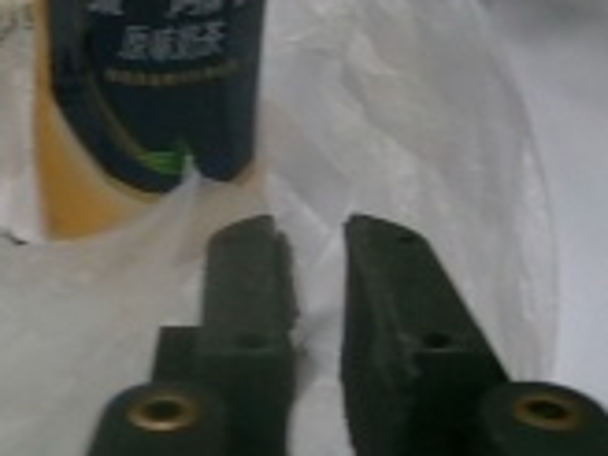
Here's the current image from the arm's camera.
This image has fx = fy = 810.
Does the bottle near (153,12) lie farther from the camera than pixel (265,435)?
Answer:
yes
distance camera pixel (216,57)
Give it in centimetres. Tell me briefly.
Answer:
It's roughly 16 cm from the lens.
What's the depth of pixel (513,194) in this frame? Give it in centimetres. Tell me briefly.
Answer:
I'd say 24 cm.
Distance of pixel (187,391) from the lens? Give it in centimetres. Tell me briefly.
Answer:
It's 7 cm away.
